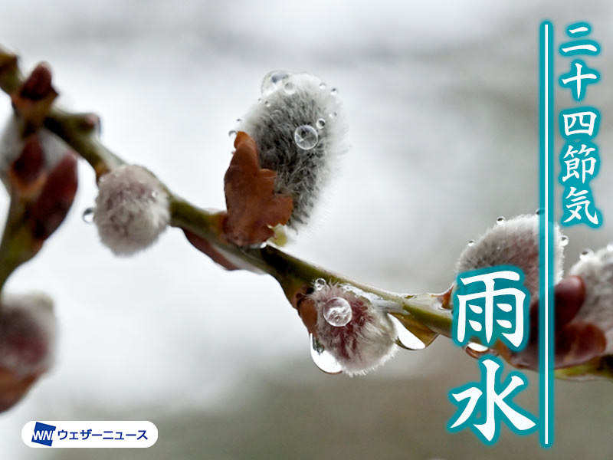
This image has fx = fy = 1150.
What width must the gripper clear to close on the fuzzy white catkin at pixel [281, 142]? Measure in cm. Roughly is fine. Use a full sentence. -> For the fuzzy white catkin at pixel [281, 142], the width is 1 cm.
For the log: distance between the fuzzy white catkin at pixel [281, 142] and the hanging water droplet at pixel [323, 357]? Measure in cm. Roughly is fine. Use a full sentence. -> The vector from the fuzzy white catkin at pixel [281, 142] to the hanging water droplet at pixel [323, 357] has a length of 2 cm.
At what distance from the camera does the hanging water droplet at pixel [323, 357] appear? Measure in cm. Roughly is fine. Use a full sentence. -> The camera sees the hanging water droplet at pixel [323, 357] at a depth of 11 cm.
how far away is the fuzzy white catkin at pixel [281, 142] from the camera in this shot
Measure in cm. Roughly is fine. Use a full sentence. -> The estimated depth of the fuzzy white catkin at pixel [281, 142] from the camera is 12 cm.
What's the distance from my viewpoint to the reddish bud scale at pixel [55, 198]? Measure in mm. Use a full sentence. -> The depth of the reddish bud scale at pixel [55, 198] is 111 mm.
